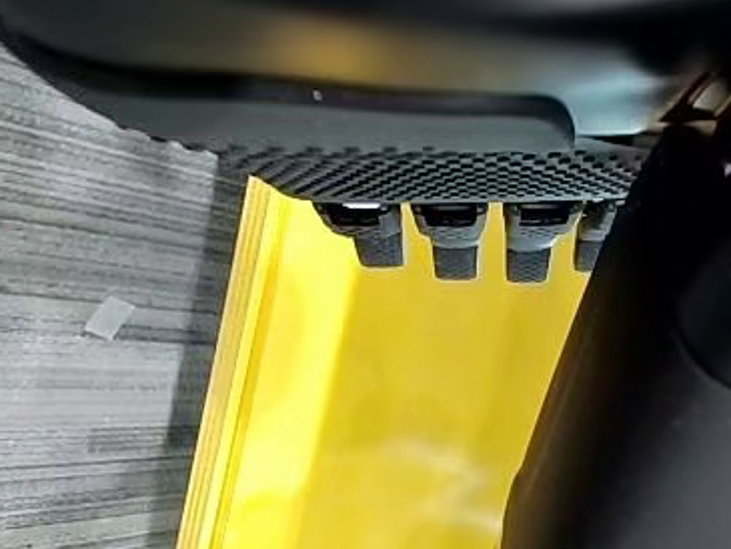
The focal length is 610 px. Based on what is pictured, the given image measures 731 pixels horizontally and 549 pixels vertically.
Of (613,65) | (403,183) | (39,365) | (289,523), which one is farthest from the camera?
(39,365)

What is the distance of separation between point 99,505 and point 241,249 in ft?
1.098

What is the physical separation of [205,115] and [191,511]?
0.547m

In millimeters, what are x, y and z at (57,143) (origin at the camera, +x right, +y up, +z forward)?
(-254, 109, 597)

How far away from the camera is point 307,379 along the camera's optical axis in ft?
1.771

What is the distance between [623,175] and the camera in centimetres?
8.6

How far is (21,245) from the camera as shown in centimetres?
60.1

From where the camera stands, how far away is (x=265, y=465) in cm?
53.8

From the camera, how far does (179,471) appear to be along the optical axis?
70.0cm

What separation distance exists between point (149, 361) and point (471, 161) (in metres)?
0.632

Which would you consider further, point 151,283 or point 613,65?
point 151,283

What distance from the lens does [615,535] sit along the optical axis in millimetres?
57

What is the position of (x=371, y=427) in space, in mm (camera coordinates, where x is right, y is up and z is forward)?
(7, -147, 583)

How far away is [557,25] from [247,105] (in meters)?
0.033

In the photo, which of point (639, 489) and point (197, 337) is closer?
point (639, 489)

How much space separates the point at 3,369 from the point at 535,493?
63.9cm

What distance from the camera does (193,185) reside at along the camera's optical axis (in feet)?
2.145

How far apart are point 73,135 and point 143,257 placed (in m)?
0.119

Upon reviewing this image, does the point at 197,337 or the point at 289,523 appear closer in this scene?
the point at 289,523

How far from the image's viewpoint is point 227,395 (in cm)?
52.1

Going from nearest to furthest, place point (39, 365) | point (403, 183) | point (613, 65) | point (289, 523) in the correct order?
1. point (613, 65)
2. point (403, 183)
3. point (289, 523)
4. point (39, 365)

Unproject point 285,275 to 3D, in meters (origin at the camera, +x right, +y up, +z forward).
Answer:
(-0.061, -0.002, 0.514)

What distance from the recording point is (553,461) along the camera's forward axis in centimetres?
6.4
